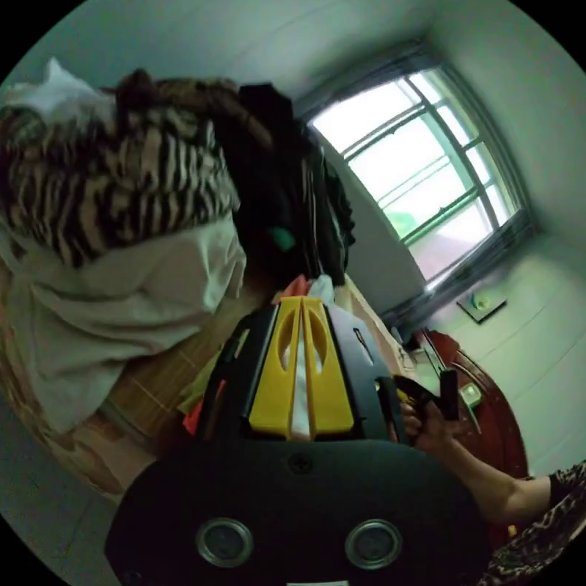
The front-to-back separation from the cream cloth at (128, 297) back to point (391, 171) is 6.7 ft.
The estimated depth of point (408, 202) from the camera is 7.7 ft.
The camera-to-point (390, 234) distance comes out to 8.0 ft.
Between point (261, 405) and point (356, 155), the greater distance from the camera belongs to point (356, 155).
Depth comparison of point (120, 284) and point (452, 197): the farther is point (452, 197).
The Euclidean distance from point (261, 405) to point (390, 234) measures 9.2 ft.
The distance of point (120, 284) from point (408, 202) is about 9.9 ft.
